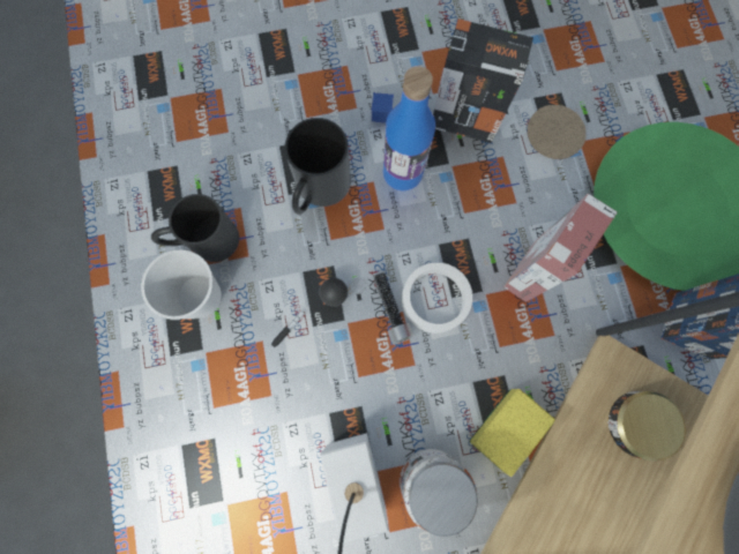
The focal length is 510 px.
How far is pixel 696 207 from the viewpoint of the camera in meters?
0.74

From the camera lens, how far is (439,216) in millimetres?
739

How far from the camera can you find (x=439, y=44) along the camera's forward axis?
2.628 feet

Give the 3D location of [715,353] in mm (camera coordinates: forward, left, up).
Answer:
(666, -454, -101)

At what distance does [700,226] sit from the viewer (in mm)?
733

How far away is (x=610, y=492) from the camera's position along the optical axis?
0.65 m

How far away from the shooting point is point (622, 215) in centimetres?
73.2

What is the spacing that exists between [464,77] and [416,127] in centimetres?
11.0

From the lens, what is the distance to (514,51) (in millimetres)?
612

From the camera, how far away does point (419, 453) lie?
64.9 cm

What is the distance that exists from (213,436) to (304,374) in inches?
5.65

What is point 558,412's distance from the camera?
26.57 inches

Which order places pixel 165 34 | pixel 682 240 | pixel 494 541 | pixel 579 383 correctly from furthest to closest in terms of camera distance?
pixel 165 34
pixel 682 240
pixel 579 383
pixel 494 541

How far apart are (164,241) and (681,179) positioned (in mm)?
747

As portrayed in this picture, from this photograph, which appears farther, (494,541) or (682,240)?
(682,240)

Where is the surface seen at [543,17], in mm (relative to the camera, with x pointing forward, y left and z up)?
(812, -278, 415)

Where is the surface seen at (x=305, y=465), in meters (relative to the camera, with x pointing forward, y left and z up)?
(0.664, 0.084, -0.247)

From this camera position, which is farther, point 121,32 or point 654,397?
point 121,32

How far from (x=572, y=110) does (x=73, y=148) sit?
5.238ft

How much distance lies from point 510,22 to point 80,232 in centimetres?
143.7

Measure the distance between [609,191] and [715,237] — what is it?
0.540ft

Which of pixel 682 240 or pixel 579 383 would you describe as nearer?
pixel 579 383

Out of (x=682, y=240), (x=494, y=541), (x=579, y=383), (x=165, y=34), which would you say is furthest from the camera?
(x=165, y=34)
